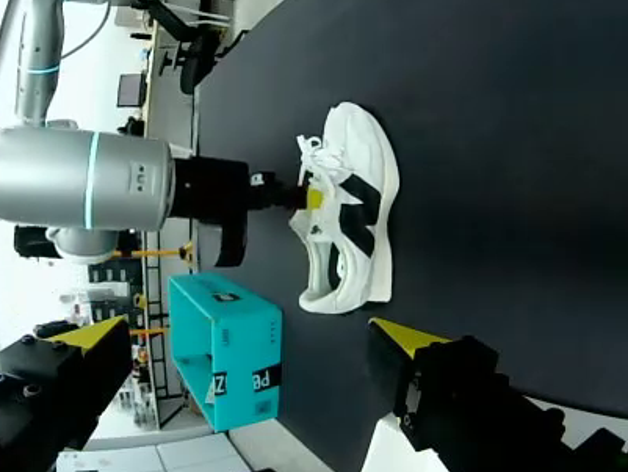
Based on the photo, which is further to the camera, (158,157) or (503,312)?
(503,312)

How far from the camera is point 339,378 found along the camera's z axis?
542mm

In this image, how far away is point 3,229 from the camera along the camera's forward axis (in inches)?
85.36

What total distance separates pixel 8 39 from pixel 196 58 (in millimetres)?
2343

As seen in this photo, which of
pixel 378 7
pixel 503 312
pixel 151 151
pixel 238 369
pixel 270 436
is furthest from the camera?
pixel 270 436

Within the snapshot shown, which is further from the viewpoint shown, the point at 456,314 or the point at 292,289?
the point at 292,289

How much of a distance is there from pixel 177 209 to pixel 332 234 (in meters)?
0.201

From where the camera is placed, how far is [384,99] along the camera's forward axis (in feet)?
1.438

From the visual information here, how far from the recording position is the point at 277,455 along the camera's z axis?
226.5cm

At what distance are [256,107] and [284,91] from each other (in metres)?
0.131

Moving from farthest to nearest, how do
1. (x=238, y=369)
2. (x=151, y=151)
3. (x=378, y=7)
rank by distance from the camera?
(x=238, y=369) > (x=378, y=7) > (x=151, y=151)

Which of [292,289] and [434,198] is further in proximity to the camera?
[292,289]

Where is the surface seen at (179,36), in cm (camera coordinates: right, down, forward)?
(-100.3, -155.8, 208.9)

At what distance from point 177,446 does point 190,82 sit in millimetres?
3546

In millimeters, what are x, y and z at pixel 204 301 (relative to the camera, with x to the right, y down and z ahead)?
(-238, 150, 697)

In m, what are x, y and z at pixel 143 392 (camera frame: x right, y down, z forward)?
(-1.735, 1.766, 2.952)

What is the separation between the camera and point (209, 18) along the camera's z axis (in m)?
2.789

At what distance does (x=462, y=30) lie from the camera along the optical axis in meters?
0.318

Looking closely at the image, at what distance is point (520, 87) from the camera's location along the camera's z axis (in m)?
0.277

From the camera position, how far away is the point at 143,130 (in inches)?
100.68

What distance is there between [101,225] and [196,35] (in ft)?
8.295

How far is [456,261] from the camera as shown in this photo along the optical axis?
368 mm

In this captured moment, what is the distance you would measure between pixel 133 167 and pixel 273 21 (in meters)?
0.604
